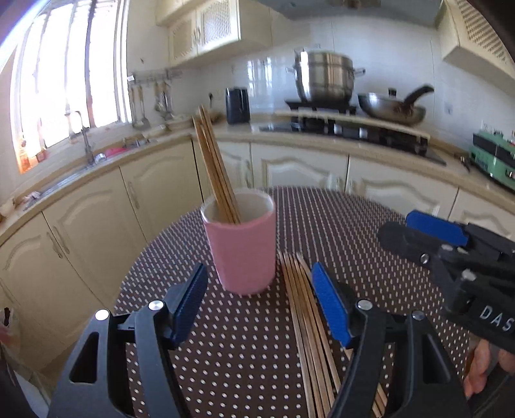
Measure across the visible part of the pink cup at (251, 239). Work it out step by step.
Actual size ≈ 7.0 cm
Opposite edges: (211, 250), (275, 234)
Size in the image = √((275 − 211)² + (250 − 234)²) = 66 px
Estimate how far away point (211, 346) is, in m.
0.17
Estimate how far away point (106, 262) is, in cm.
69.5
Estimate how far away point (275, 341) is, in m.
0.18
